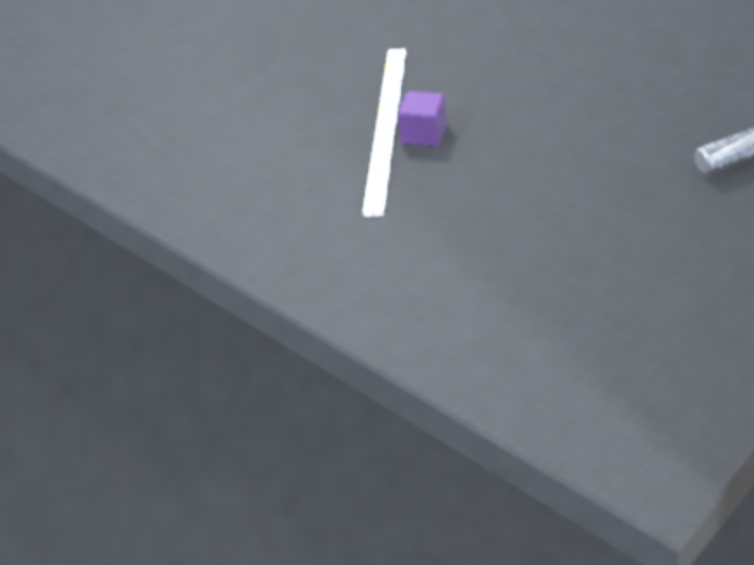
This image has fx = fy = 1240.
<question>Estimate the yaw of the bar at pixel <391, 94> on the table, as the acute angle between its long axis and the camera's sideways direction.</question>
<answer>85°</answer>
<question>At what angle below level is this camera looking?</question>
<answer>43°</answer>
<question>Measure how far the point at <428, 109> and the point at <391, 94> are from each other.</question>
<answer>0.06m</answer>
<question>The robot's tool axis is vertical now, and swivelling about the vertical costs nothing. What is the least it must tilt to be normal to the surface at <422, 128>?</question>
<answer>90°</answer>
